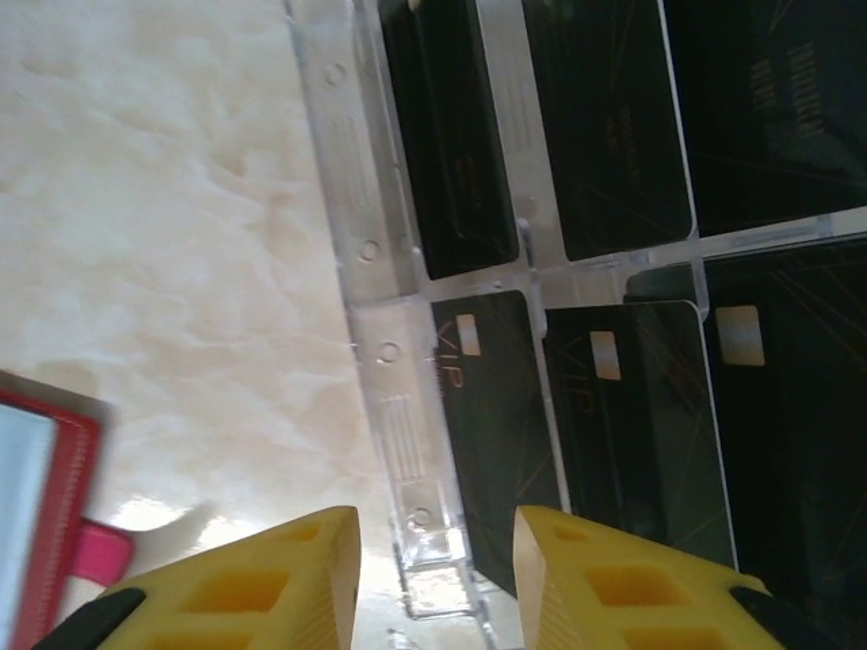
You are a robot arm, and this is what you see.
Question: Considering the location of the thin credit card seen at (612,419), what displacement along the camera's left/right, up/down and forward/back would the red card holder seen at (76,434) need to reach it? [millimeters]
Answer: Right: 168mm, up: 20mm and back: 84mm

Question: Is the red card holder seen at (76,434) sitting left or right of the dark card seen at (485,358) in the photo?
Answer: Left

